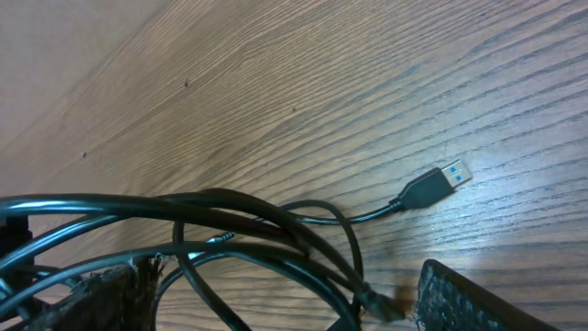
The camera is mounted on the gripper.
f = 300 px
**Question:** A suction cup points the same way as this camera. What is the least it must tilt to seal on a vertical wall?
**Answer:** 54 deg

